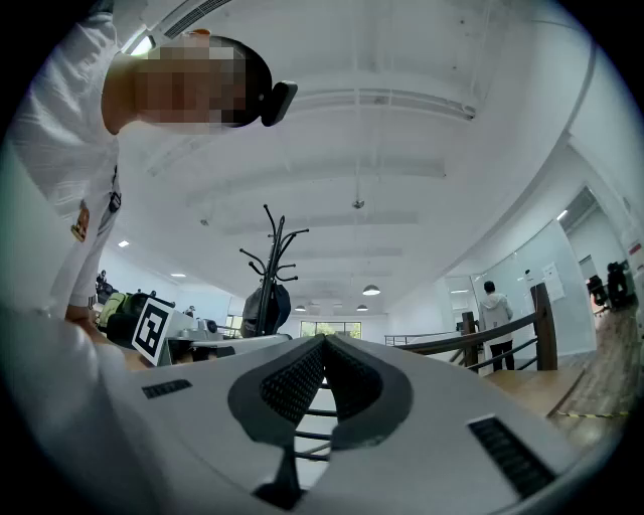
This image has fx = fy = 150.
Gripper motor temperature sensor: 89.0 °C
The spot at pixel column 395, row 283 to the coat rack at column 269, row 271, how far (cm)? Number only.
574
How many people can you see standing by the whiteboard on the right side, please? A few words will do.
One person
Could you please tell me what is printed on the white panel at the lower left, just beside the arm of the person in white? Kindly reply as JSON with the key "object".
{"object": "black and white square fiducial marker"}
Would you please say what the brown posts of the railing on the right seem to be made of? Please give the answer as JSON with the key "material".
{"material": "wood"}
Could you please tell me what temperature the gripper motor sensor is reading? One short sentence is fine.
The gripper motor temperature sensor reads 89.0 °C.
